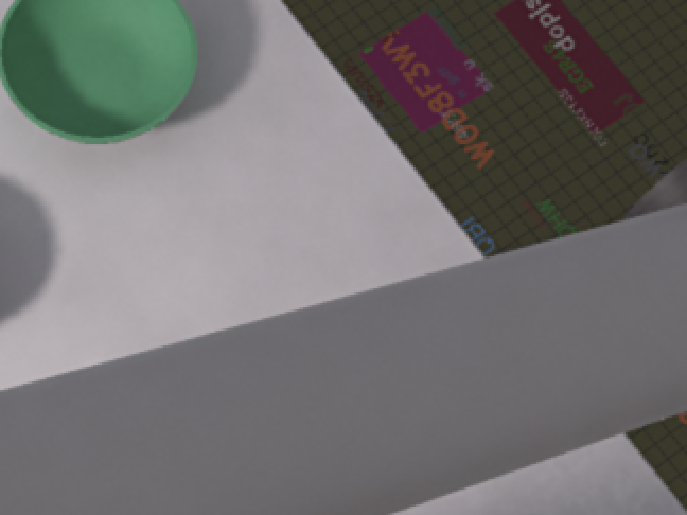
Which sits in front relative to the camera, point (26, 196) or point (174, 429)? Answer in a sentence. The nearer to the camera, of point (26, 196) and point (174, 429), is point (174, 429).
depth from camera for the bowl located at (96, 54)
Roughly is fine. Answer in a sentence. The distance from the camera to the bowl located at (96, 54) is 45in.
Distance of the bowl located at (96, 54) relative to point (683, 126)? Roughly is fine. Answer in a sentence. Between point (683, 126) and the bowl located at (96, 54), the distance is 36in.
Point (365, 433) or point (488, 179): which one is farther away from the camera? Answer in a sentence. Comparing how far point (365, 433) and point (488, 179) are from the camera, the farther is point (488, 179).
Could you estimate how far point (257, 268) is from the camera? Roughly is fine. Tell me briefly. The image puts point (257, 268) at a depth of 43in.
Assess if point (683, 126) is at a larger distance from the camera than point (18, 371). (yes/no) Yes
